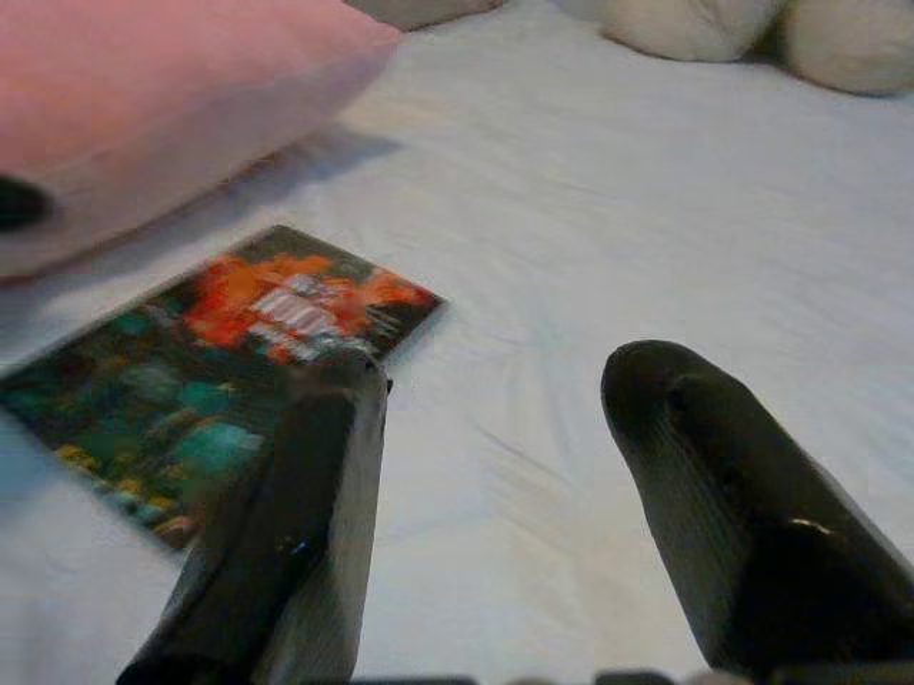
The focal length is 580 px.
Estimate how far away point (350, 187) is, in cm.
45.3
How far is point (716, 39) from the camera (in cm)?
86.2
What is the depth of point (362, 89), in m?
0.463
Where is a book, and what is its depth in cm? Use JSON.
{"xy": [163, 398], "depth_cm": 27.7}
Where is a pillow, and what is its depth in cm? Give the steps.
Position in the image: (677, 29)
Endpoints: (603, 30), (764, 30)
Size in the image = 764 − 603 = 161 px
True size ≈ 24.3 cm
Depth = focal length × true size ÷ size in the image = 580 × 24.3 ÷ 161 = 87.5 cm
